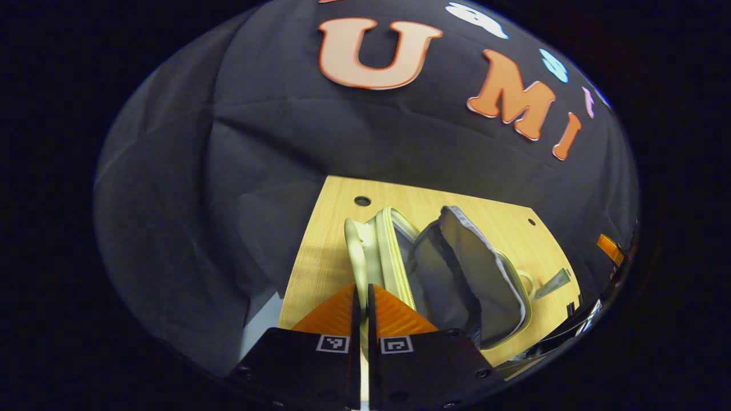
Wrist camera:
I'd like the distance from the camera to the table at (319, 252).
38.6 centimeters
Give me the depth of the spot at pixel (322, 243).
41.0 centimeters
Which is the closer of the two, the spot at pixel (396, 267) or the spot at pixel (333, 323)?
the spot at pixel (333, 323)
